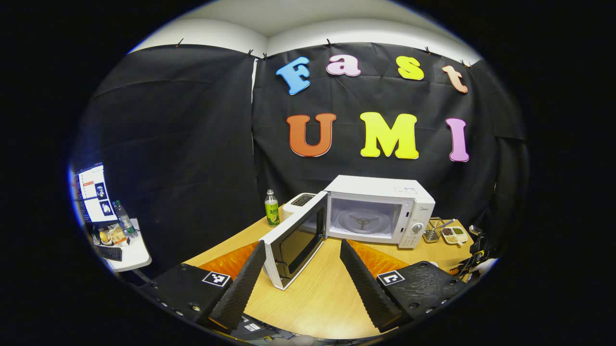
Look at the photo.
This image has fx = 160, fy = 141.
<question>Range to pixel (246, 105)? Roughly is fine. Tell me briefly.</question>
<answer>Pixel (246, 105) has a depth from the camera of 33 in.</answer>
<question>depth of the white box-shaped microwave oven @ (380, 211)
Roughly is fine. Use a full sentence.</question>
<answer>Relative to the camera, the white box-shaped microwave oven @ (380, 211) sits at a depth of 25 in.</answer>
<question>What distance is pixel (343, 215) from the camera at? Roughly is fine. Tell me briefly.</question>
<answer>The z-distance from the camera to pixel (343, 215) is 26 in.</answer>
<question>In the actual world, pixel (367, 266) is how far from the white box-shaped microwave oven @ (380, 211)? Roughly is fine. Use a full sentence.</question>
<answer>The real-world distance between pixel (367, 266) and the white box-shaped microwave oven @ (380, 211) is approximately 24 in.</answer>
<question>Find the distance between pixel (366, 133) and pixel (407, 258). Roughly is fine. Use a full sentence.</question>
<answer>The direct distance between pixel (366, 133) and pixel (407, 258) works out to 27 in.</answer>
